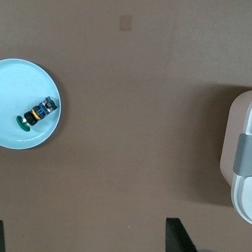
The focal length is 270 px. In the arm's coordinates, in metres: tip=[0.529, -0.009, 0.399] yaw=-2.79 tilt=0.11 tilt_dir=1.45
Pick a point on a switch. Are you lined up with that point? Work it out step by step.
Switch: pixel (36, 114)
Where the gripper would land: (109, 113)
Gap right in the picture ≈ -0.140 m
Gap up in the picture ≈ 0.004 m
Picture right, in the arm's axes = (cos(yaw), sin(yaw)) = (cos(-2.79), sin(-2.79)) = (-0.939, -0.344)
Picture up, in the arm's axes = (-sin(yaw), cos(yaw)) = (0.344, -0.939)
Move = gap right × picture right + gap up × picture up = -0.140 × (-0.939, -0.344) + 0.004 × (0.344, -0.939) = (0.133, 0.044) m
New position = tip + move = (0.529, -0.009) + (0.133, 0.044) = (0.662, 0.035) m
Distance to move = √(0.133² + 0.044²) = 0.140 m
Lined up (within 0.02 m)? 0.140 ≥ 0.02, so no
